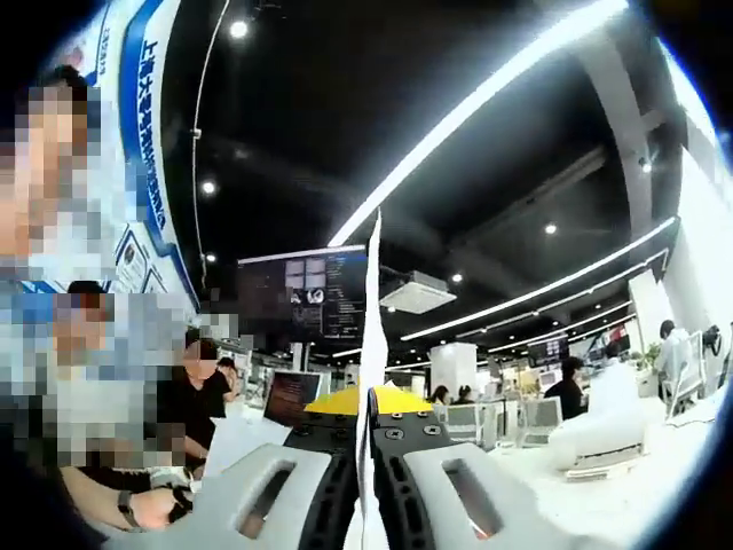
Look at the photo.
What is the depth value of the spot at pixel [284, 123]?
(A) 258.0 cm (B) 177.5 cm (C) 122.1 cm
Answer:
B
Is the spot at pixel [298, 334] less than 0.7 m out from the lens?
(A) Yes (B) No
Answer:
B
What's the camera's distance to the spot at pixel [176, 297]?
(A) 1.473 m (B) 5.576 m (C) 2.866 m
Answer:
C
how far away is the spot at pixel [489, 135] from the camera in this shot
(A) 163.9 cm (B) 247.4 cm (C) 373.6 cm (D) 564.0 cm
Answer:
A
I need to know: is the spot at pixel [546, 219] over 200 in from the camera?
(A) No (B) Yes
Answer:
A
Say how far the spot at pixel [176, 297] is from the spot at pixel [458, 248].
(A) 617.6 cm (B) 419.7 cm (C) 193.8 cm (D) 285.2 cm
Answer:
B
